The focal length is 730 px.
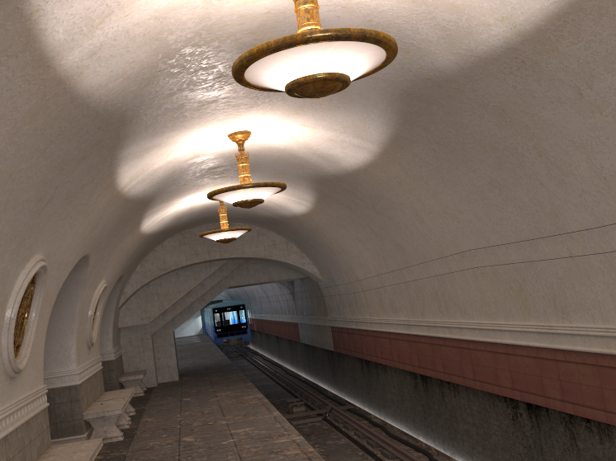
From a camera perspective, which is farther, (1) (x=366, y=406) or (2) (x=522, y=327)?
(1) (x=366, y=406)

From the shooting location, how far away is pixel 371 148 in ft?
30.0

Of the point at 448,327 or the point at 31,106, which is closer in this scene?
the point at 31,106

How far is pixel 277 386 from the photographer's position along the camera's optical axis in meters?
25.6

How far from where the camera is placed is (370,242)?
13123mm

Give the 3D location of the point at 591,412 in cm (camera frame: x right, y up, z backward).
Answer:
(280, -180, -730)

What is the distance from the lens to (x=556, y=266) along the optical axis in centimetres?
745

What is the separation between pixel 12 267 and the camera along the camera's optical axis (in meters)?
6.50

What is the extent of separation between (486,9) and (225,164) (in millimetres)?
6453

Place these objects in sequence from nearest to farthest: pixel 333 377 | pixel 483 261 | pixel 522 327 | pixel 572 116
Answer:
pixel 572 116 < pixel 522 327 < pixel 483 261 < pixel 333 377

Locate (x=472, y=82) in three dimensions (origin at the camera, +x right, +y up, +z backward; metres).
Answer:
(1.40, 1.26, -6.29)

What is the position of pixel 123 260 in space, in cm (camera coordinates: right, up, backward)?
(-370, -60, -1457)

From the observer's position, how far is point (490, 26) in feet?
17.6

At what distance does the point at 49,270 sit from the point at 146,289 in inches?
435

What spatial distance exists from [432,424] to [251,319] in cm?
3081

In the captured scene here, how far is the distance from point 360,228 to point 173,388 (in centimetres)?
794

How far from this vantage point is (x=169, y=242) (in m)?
18.4

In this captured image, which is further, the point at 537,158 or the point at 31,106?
the point at 537,158

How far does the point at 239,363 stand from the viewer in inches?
1486

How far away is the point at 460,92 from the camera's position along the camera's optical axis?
657 cm

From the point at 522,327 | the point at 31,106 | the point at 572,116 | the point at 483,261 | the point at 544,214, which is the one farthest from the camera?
the point at 483,261

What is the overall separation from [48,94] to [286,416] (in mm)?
13976

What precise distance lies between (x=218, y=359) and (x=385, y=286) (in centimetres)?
1442
